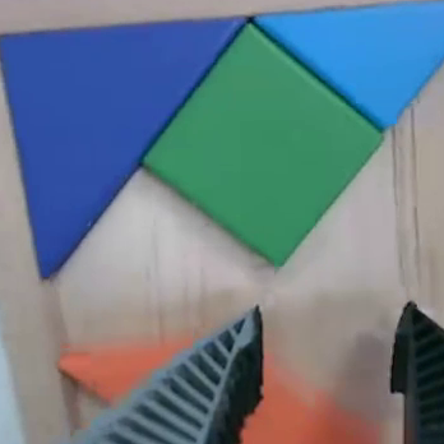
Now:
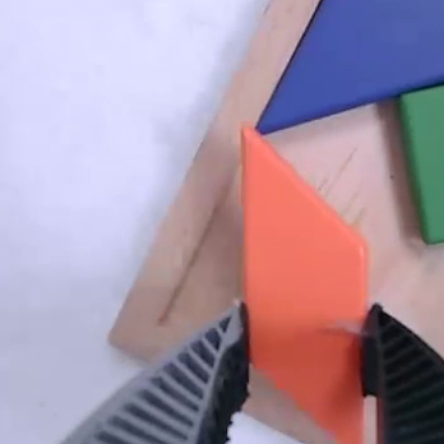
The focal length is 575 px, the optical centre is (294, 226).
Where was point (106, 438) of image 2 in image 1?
on the gripper
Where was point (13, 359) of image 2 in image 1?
out of view
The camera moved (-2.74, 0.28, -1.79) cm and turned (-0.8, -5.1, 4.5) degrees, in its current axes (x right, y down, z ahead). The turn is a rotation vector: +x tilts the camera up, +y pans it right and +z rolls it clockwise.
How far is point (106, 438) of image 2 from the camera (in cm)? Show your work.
Same point in image 1: it moves with the camera, so can't triangulate
Depth by eye ≈ 8.7 cm
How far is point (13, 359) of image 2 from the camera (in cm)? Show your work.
Same point in image 1: out of view, so can't triangulate
Depth by eye ≈ 15.7 cm
